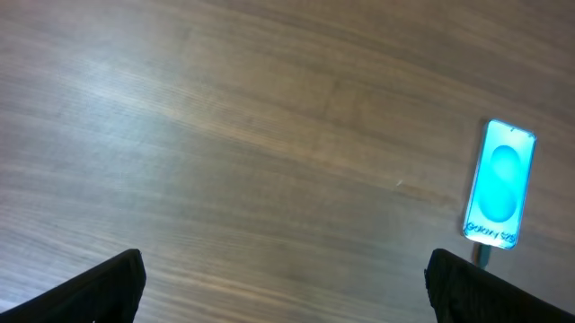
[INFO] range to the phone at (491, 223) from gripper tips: 0.348 m
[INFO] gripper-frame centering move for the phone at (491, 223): 0.242 m right / 0.144 m down
